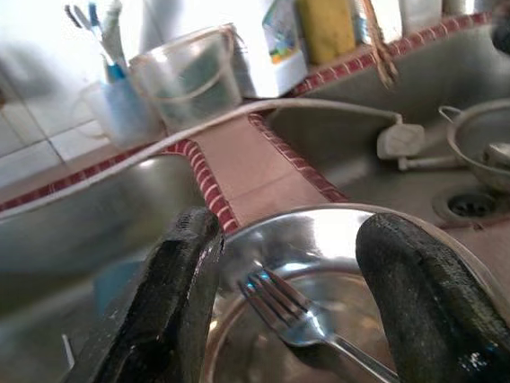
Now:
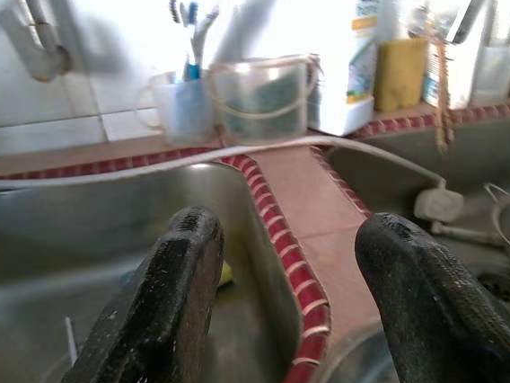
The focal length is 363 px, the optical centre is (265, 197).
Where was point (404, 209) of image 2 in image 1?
[369, 155]
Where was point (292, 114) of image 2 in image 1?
[219, 88]
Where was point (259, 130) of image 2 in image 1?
[191, 111]
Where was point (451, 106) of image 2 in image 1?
[385, 40]
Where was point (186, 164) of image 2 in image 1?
[134, 162]
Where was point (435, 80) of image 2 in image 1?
[365, 18]
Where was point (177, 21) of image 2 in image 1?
[79, 26]
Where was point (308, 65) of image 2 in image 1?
[223, 35]
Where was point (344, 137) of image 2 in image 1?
[282, 97]
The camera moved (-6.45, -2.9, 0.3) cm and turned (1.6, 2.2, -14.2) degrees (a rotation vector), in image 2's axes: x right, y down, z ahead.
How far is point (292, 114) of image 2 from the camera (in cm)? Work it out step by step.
Match in image 1: (219, 88)
Lens distortion: small
With the camera's turn undone = (219, 88) rotated by (-1.6, -2.2, 14.2) degrees = (232, 89)
Disparity in x = 232 - 292 = -60 px
Pixels from centre = 232 - 265 = -33 px
Depth = (focal length * move right - pixels from centre * move ahead) / disparity = (363 * (-6.45) - (-33) * 0.3) / (-60) = (-2341.35 - (-9.9)) / (-60) = -2331.45 / (-60) = 38.9 cm
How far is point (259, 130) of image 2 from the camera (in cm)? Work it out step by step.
Match in image 1: (191, 111)
Lens distortion: small
With the camera's turn undone = (191, 111) rotated by (-1.6, -2.2, 14.2) degrees = (199, 104)
Disparity in x = 199 - 259 = -60 px
Pixels from centre = 199 - 265 = -66 px
Depth = (focal length * move right - pixels from centre * move ahead) / disparity = (363 * (-6.45) - (-66) * 0.3) / (-60) = (-2341.35 - (-19.8)) / (-60) = -2321.55 / (-60) = 38.7 cm
